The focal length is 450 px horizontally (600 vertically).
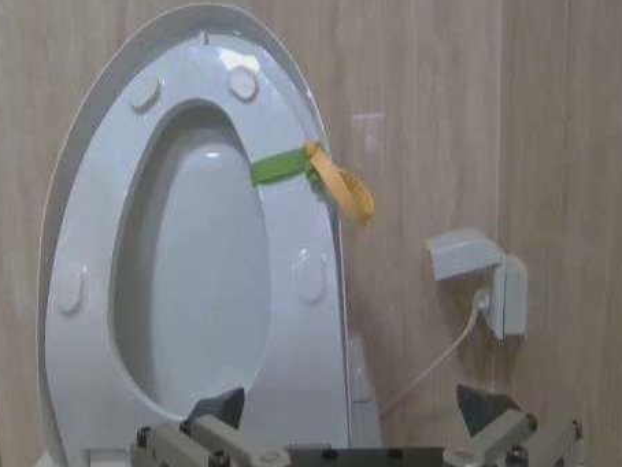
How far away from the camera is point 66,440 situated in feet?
1.866

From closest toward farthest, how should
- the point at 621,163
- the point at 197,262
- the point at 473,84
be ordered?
the point at 621,163 → the point at 197,262 → the point at 473,84

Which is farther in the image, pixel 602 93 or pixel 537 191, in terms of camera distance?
pixel 537 191

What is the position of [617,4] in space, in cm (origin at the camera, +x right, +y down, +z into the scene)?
(32.8, -18.4, 46.0)

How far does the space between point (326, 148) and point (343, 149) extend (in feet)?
1.072

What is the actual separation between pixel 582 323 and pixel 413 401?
16.10 inches

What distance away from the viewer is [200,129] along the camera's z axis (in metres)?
0.600

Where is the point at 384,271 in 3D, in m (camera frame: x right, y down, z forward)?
(0.146, 0.058, 0.867)

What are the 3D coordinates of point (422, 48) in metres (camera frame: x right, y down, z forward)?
(0.209, -0.257, 0.823)

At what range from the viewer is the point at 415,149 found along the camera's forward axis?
2.764 feet

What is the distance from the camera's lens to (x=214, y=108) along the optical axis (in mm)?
585

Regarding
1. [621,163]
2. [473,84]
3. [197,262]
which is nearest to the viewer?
[621,163]

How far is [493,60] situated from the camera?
2.666 ft

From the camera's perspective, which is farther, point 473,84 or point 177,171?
point 473,84

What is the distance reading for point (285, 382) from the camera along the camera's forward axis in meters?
0.512

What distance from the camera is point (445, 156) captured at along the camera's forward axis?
2.747 ft

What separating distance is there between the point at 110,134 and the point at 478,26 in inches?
25.18

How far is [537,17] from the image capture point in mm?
655

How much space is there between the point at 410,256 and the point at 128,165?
1.718ft

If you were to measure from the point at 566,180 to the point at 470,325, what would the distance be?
267mm

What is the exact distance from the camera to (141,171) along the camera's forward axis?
0.577m

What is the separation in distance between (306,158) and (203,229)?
16.7cm
